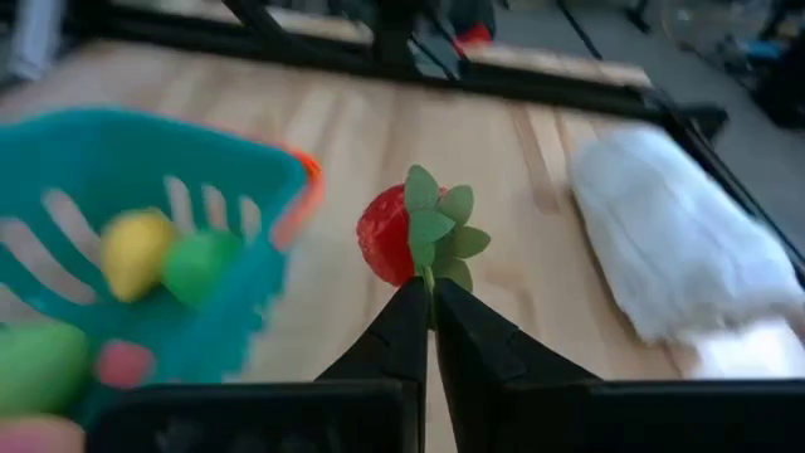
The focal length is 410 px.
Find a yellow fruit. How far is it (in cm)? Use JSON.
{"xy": [138, 237], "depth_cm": 24.6}
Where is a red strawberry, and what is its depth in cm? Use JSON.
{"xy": [381, 228], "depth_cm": 13.0}
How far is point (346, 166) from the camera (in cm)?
38.9
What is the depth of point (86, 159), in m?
0.251
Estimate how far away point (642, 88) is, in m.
0.572
